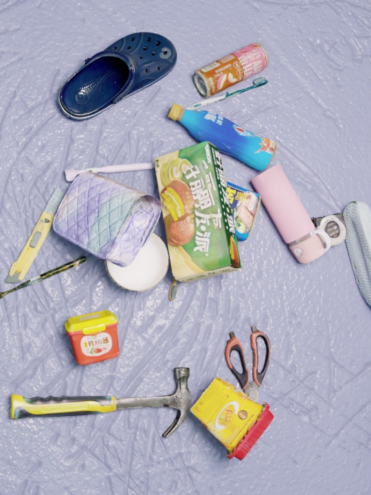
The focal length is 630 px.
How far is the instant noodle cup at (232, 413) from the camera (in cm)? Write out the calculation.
Opposite edges: (201, 395), (258, 439)
Physical size across the line of sight ≈ 13.1 cm
Size in pixels = √((258 − 201)² + (439 − 395)²) = 72 px
Distance = focal length × physical size / size in pixels = 630 × 13.1 / 72 = 114.6 cm
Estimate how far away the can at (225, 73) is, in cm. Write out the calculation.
Opposite edges: (195, 86), (266, 51)
Physical size across the line of sight ≈ 15.6 cm
Size in pixels = √((266 − 195)² + (86 − 51)²) = 79 px
Distance = focal length × physical size / size in pixels = 630 × 15.6 / 79 = 124.4 cm
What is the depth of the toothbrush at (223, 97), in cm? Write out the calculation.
Opposite edges: (187, 108), (266, 79)
Physical size across the line of sight ≈ 17.0 cm
Size in pixels = √((266 − 187)² + (108 − 79)²) = 84 px
Distance = focal length × physical size / size in pixels = 630 × 17.0 / 84 = 127.5 cm
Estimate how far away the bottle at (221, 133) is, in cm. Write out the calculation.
Opposite edges: (170, 108), (272, 159)
Physical size across the line of sight ≈ 22.2 cm
Size in pixels = √((272 − 170)² + (159 − 108)²) = 114 px
Distance = focal length × physical size / size in pixels = 630 × 22.2 / 114 = 122.7 cm
